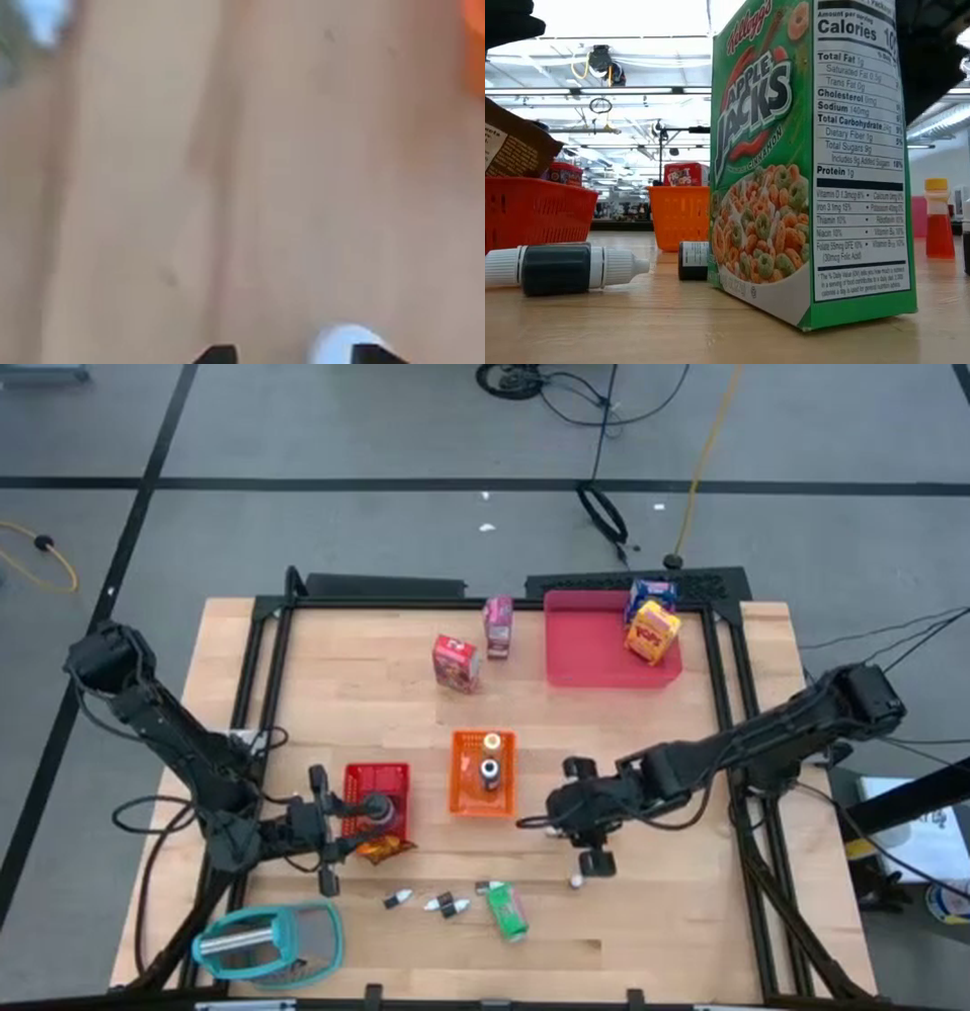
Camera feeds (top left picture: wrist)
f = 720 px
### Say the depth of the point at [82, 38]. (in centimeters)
21.4 centimeters

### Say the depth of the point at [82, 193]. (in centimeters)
20.2 centimeters

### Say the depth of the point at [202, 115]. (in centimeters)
20.6 centimeters

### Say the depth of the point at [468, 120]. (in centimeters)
20.1 centimeters

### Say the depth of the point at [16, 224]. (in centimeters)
20.1 centimeters

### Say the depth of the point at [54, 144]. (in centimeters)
20.6 centimeters

